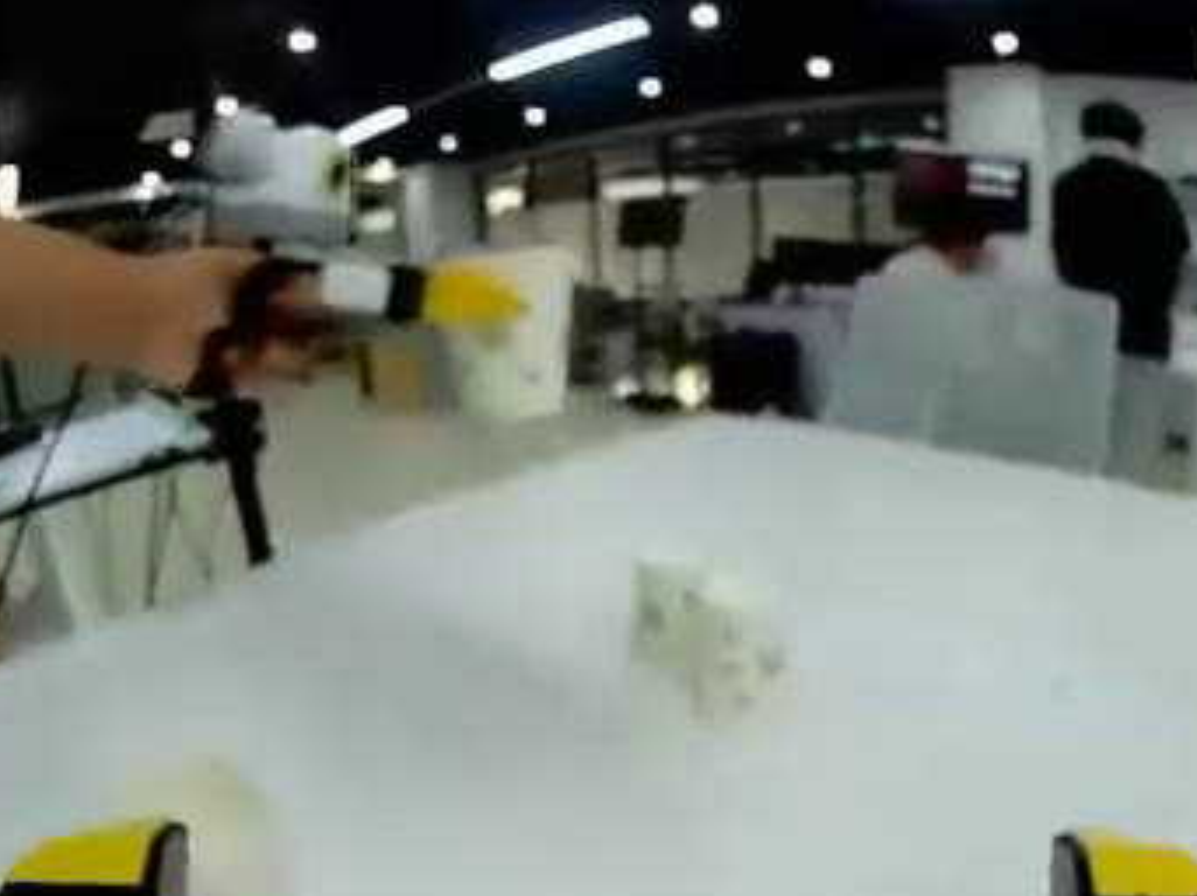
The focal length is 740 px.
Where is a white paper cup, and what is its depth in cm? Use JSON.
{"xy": [509, 369], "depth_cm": 35.5}
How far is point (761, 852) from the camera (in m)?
0.336
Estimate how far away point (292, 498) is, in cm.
379.4
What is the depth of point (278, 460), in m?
4.570
